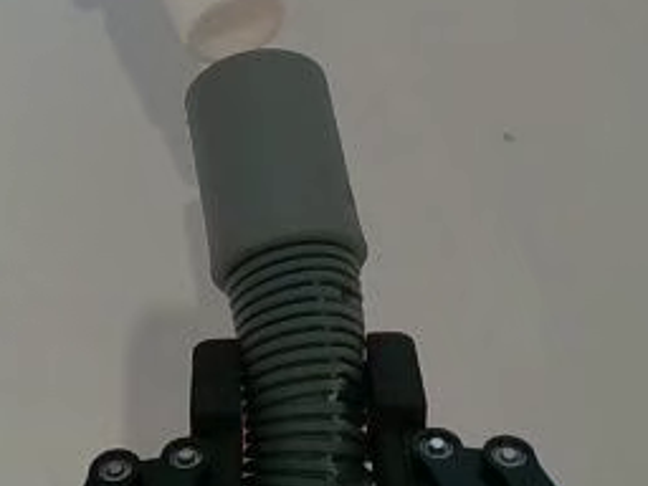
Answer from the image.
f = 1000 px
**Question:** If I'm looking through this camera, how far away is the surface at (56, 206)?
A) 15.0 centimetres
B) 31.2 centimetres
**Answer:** B

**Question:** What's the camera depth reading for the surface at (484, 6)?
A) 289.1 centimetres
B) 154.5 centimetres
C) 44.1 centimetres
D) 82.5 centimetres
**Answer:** C

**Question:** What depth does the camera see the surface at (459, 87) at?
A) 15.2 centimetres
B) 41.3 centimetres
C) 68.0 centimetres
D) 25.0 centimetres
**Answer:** B

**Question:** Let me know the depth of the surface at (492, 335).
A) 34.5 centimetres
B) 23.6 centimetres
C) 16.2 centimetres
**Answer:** A

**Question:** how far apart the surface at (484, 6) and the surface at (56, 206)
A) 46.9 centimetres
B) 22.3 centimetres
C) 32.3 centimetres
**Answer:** B

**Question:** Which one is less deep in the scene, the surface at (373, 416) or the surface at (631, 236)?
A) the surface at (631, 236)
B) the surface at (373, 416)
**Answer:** B

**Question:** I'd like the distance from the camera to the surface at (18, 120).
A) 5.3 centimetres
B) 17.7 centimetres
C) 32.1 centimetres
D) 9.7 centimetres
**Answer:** C

